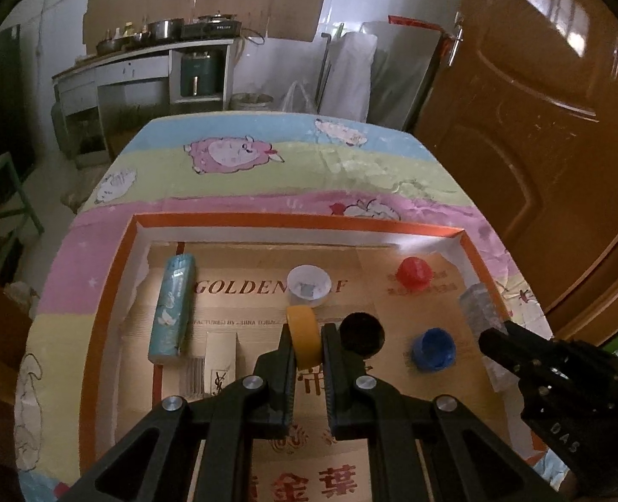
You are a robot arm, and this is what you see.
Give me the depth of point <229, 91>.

1327 millimetres

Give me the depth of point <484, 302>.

153 millimetres

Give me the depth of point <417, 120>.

949 millimetres

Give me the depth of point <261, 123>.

392 millimetres

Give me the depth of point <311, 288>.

178 millimetres

